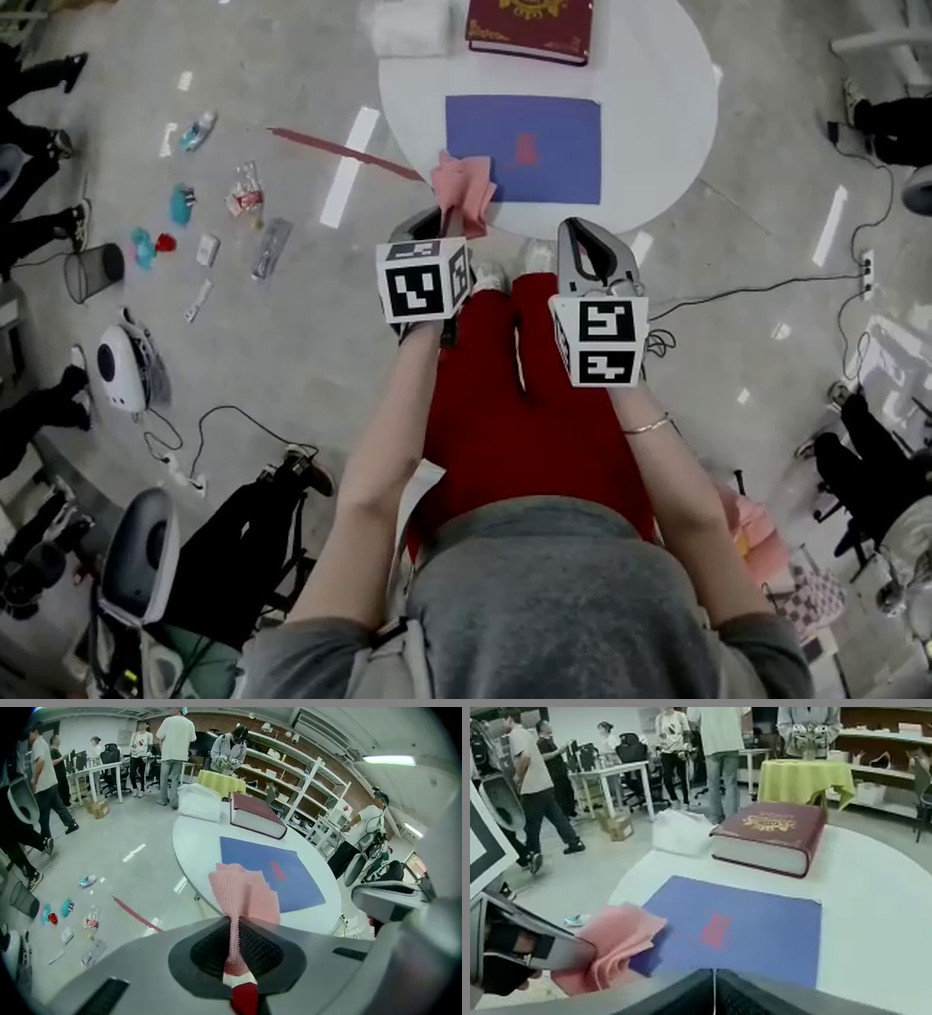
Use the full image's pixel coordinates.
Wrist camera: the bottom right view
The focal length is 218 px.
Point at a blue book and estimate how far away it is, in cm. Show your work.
Pixel: (735, 927)
Edges: (666, 925), (819, 936)
Span in the image = √((819 - 666)² + (936 - 925)²) = 153 px
True span ≈ 16.6 cm
Distance from the camera = focal length · true span / span in the image = 218 · 16.6 / 153 = 23.7 cm
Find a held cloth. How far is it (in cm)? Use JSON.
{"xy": [612, 940], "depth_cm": 19.8}
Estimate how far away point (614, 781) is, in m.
3.427
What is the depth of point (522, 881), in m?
1.679
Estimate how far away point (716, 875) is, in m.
0.327
